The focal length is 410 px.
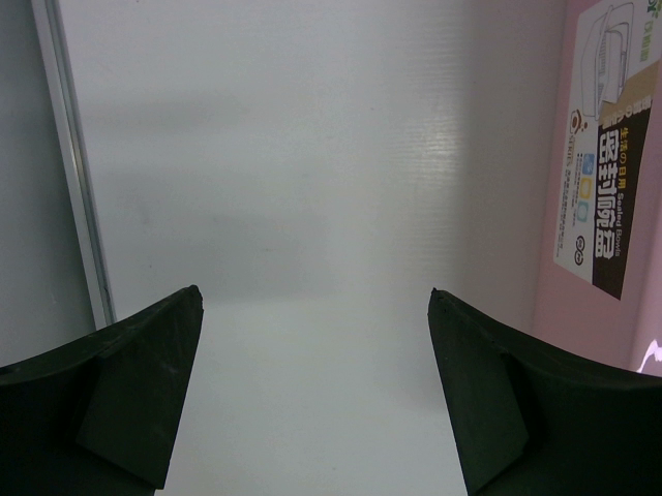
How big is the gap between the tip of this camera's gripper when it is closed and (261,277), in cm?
17.2

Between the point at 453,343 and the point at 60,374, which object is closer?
the point at 60,374

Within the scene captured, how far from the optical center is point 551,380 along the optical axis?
6.9 cm

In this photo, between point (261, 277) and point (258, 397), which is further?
point (258, 397)

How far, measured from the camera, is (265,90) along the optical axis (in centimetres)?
28.0

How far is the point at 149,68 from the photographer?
0.28 m

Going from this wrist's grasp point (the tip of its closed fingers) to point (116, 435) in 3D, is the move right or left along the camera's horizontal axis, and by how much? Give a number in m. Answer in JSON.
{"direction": "left", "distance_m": 0.041}

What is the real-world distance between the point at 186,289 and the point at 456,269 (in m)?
0.22

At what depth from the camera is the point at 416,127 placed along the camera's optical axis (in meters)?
0.28

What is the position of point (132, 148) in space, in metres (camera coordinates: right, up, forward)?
(-0.147, 0.073, 0.293)

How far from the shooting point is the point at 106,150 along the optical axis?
29.4 cm

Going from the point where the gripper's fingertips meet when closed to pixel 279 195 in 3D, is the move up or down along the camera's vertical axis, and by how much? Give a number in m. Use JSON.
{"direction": "up", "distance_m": 0.057}

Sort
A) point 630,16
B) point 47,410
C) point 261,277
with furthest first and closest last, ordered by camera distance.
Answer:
1. point 261,277
2. point 630,16
3. point 47,410

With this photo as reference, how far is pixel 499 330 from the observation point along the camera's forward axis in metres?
0.10

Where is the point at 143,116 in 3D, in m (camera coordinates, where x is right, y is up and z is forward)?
(-0.137, 0.094, 0.287)

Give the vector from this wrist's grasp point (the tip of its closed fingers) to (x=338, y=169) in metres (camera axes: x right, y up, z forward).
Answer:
(0.009, 0.075, 0.143)

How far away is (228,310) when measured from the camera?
1.055 ft

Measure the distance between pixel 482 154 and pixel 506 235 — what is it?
2.46 inches

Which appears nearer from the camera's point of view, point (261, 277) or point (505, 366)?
point (505, 366)

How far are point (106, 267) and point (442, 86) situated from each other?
0.29 m

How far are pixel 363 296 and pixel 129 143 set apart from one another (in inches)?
8.13

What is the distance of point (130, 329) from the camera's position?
0.10 m

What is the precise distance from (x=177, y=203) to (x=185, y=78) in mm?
88

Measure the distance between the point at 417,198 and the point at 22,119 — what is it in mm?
295

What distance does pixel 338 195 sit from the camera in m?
0.30

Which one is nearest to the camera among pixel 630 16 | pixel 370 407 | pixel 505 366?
pixel 505 366

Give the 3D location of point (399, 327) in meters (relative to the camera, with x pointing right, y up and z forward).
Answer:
(0.051, -0.062, 0.320)
